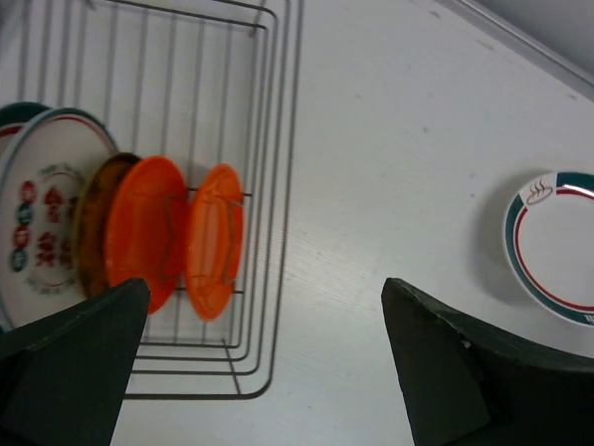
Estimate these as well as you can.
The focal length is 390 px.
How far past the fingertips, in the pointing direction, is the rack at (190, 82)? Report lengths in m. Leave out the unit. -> 0.337
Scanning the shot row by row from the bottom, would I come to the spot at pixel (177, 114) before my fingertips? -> no
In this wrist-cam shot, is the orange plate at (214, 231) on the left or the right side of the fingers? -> left
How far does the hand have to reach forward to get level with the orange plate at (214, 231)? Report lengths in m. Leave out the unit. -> 0.160
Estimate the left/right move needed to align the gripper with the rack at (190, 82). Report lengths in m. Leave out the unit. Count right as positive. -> -0.093
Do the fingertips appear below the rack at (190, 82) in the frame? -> yes
